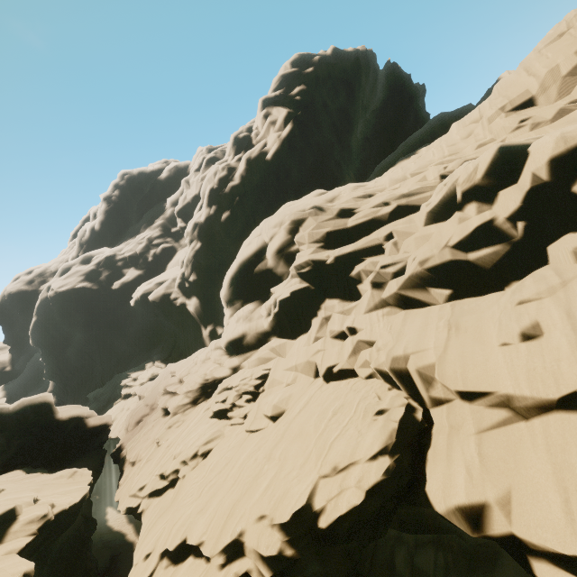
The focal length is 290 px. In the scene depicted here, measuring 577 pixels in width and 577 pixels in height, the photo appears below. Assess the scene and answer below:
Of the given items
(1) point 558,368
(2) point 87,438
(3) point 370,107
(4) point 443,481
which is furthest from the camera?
(3) point 370,107

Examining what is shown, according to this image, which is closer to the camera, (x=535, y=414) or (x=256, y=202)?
(x=535, y=414)

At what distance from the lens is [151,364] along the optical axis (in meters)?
45.3

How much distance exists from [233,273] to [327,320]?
11600 millimetres

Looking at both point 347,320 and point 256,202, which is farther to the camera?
point 256,202

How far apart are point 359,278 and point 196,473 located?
43.4 feet

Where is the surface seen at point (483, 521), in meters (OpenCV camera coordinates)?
(4.33, 5.17, 6.40)

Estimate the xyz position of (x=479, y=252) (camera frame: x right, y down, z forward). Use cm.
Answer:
(737, -138, 1116)

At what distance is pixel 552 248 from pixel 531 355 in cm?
475

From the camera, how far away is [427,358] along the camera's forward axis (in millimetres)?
9562

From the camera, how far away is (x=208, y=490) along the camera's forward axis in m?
12.4

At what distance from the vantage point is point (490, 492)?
21.0ft

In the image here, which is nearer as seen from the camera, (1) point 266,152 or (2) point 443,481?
(2) point 443,481

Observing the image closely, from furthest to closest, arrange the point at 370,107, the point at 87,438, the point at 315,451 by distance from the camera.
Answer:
1. the point at 370,107
2. the point at 87,438
3. the point at 315,451

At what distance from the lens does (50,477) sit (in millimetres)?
16344

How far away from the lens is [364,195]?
797 inches

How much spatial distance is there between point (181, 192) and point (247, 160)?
34.1 m

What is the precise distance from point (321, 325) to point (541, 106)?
19.3m

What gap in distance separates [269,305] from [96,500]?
3847 cm

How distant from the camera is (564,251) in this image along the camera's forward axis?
29.6ft

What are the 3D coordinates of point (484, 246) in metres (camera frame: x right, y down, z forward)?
(7.58, -1.62, 11.15)

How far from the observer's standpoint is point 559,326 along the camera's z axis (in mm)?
7363

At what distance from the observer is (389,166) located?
3312 cm
